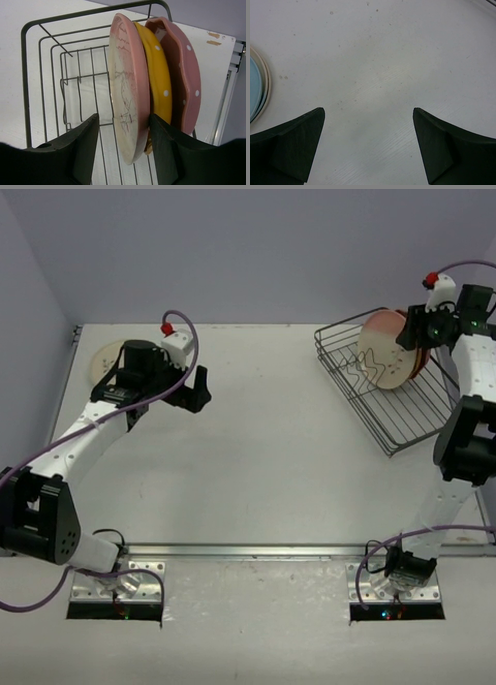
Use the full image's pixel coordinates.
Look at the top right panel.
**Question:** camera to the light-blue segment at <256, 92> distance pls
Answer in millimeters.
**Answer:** ~287 millimeters

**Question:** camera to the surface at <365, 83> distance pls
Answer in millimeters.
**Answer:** ~334 millimeters

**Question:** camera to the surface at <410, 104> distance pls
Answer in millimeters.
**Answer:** ~340 millimeters

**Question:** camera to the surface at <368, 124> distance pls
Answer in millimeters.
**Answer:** ~323 millimeters

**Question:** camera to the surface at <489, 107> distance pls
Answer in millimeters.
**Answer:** ~361 millimeters

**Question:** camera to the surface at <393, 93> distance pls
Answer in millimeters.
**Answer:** ~338 millimeters

